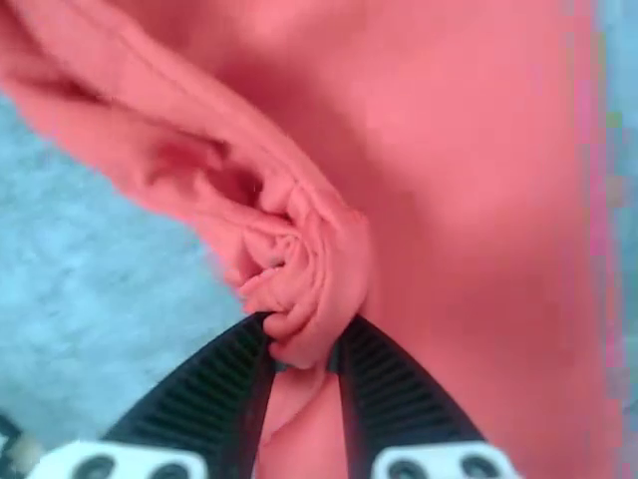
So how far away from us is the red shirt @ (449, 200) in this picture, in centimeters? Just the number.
12.5
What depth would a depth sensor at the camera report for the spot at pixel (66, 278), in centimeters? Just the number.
15.7
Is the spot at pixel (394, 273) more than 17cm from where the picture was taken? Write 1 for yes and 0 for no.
0
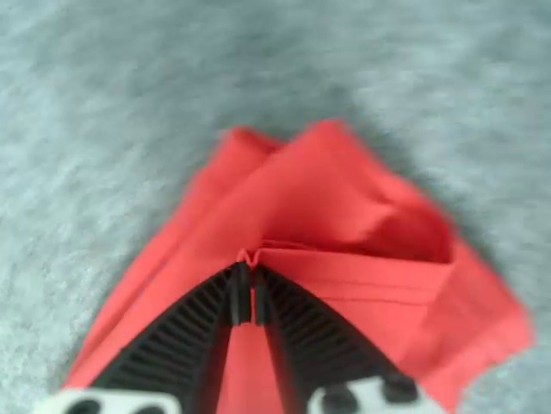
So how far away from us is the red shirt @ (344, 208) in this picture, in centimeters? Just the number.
13.2
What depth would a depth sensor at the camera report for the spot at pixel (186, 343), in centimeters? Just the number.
9.3
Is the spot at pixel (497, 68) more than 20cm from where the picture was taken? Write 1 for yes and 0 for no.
0
